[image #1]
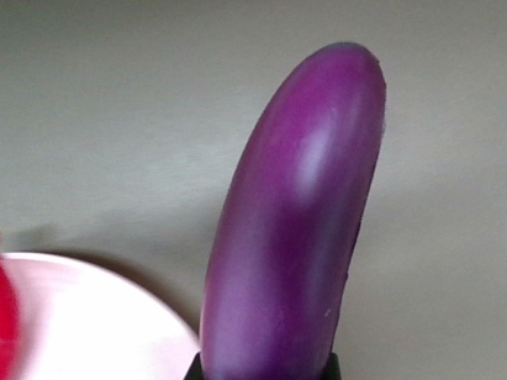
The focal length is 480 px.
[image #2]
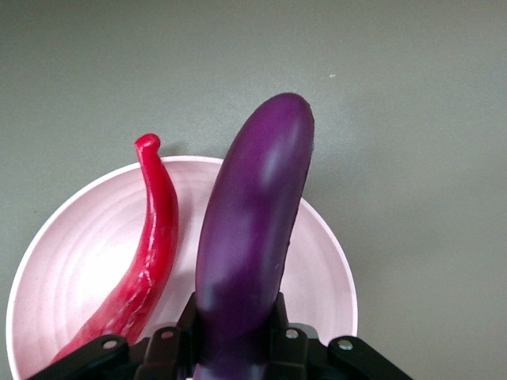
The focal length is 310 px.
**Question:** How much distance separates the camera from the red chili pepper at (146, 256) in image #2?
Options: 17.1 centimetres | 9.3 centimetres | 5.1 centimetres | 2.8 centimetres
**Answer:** 17.1 centimetres

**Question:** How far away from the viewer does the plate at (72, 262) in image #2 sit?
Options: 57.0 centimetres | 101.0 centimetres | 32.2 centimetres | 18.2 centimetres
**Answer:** 18.2 centimetres

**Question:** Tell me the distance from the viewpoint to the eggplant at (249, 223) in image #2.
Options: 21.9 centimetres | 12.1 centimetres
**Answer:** 12.1 centimetres

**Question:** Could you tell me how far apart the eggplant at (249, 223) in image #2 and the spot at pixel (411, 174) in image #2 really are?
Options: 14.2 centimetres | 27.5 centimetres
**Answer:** 14.2 centimetres

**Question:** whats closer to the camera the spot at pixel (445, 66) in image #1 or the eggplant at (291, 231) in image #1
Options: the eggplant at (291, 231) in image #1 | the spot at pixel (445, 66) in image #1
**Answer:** the eggplant at (291, 231) in image #1

